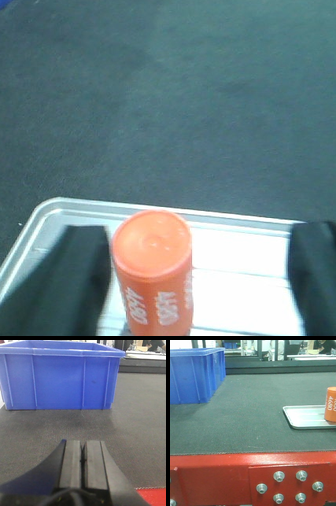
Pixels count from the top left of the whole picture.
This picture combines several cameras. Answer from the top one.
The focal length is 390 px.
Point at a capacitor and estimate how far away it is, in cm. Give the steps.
Position in the image: (153, 278)
Opposite edges: (117, 277), (191, 277)
Span in the image = 191 - 117 = 74 px
True span: about 4.0 cm
Depth = focal length * true span / span in the image = 390 * 4.0 / 74 = 21.1 cm
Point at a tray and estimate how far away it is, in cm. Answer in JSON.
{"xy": [257, 258], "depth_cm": 29.6}
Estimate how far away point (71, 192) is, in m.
0.348
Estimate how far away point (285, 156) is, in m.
0.385
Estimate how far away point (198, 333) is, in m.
0.255
